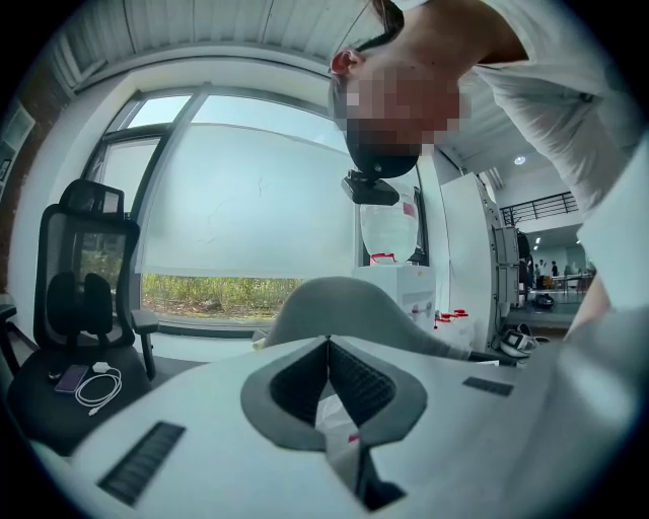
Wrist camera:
Query: What distance separates the spot at pixel (207, 160) from the camera?
Result: 86.9 centimetres
Query: What distance separates the spot at pixel (286, 246) from the camera?
Result: 105.9 centimetres
Query: What distance separates the spot at pixel (363, 311) from the camera?
Result: 33.5 centimetres
Query: What distance separates the spot at pixel (319, 319) from the camera?
Result: 30.1 centimetres
